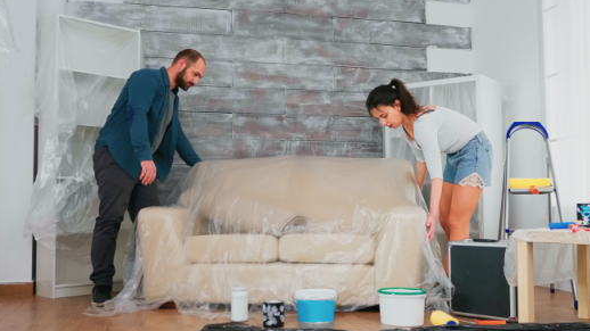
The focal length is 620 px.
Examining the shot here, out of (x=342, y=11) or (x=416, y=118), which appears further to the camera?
(x=342, y=11)

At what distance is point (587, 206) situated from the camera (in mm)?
2095

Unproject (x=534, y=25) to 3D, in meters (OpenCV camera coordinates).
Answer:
(1.45, -0.85, 3.67)

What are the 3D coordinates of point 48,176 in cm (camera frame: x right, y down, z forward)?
(-121, 6, 309)

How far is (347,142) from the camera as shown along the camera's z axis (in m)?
4.08

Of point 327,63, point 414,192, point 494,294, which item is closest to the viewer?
point 494,294

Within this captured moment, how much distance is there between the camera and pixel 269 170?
10.2ft

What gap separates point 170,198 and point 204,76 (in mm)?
951

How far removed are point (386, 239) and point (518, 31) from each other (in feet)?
6.12

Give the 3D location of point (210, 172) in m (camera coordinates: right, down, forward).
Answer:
(-0.44, 0.04, 3.21)

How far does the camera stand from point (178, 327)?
2.41 m

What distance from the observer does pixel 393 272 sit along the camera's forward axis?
274cm

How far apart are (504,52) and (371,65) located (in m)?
0.86

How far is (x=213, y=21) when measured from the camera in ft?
12.9

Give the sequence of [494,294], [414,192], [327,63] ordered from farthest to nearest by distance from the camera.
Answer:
[327,63] → [414,192] → [494,294]

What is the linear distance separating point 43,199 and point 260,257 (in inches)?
45.0

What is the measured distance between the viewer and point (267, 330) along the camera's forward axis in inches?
86.1

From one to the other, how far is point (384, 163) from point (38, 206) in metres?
1.75

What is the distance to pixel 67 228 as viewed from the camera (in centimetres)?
324

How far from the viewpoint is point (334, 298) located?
2.53 meters

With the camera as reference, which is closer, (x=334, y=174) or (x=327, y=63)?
(x=334, y=174)

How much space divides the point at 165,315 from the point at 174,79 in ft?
3.88

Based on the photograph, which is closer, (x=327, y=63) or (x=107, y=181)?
(x=107, y=181)
